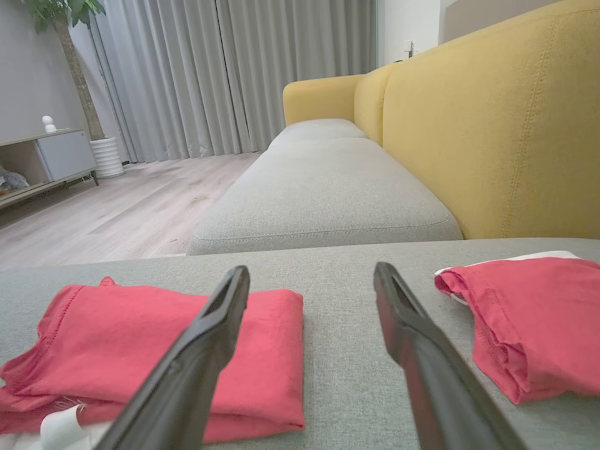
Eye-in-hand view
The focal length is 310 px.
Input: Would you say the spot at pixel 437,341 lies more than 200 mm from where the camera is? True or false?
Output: false
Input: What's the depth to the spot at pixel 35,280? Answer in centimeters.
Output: 43 cm
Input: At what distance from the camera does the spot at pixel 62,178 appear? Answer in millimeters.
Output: 2390 mm
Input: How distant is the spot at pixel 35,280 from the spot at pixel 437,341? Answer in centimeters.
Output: 54 cm
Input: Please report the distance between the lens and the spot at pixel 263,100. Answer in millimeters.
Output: 3473 mm
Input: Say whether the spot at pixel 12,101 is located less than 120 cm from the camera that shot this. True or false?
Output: false
